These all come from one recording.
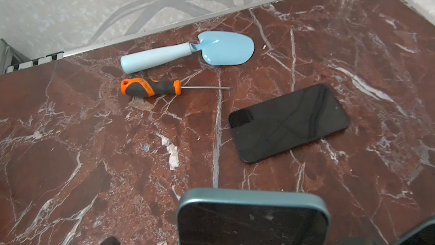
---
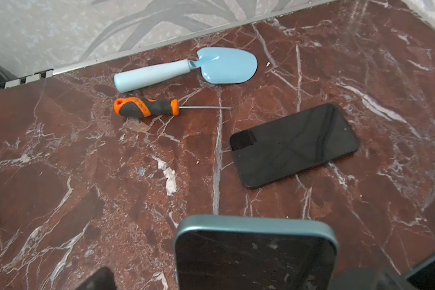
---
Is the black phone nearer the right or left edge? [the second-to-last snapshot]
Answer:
right
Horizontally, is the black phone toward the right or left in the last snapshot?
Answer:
right
